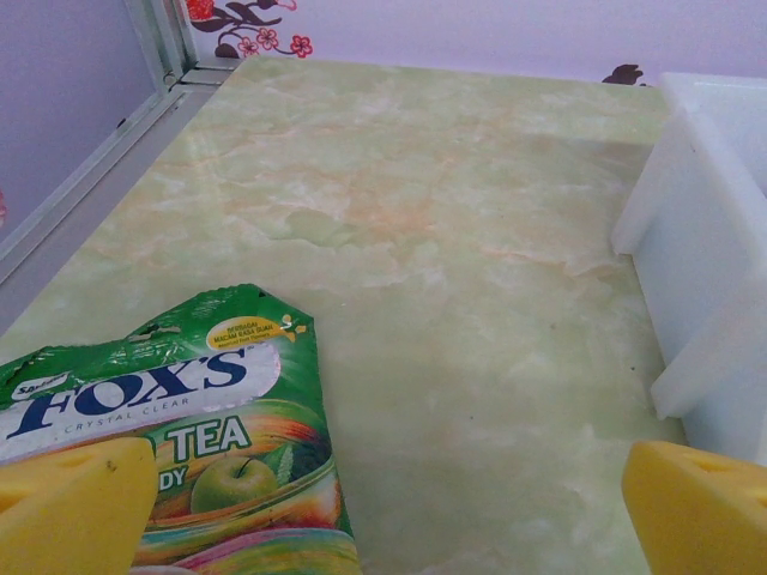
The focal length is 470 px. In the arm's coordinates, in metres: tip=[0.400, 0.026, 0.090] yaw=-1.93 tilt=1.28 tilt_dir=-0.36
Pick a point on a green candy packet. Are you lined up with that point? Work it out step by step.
Green candy packet: at (213, 380)
Going straight down, the gripper lands at: (384, 546)
Error right in the image ≈ -0.061 m
Error up in the image ≈ 0.045 m
Image right, in the arm's axes = (cos(yaw), sin(yaw)) = (cos(-1.93), sin(-1.93)) = (-0.352, -0.936)
Image up, in the arm's axes = (-sin(yaw), cos(yaw)) = (0.936, -0.352)
Move = error right · image right + error up · image up = -0.061 · (-0.352, -0.936) + 0.045 · (0.936, -0.352) = (0.064, 0.041) m
New position = tip + move = (0.400, 0.026) + (0.064, 0.041) = (0.464, 0.067) m
Length of the move = √(0.064² + 0.041²) = 0.076 m
Lined up (within 0.02 m)? 0.076 ≥ 0.02, so no
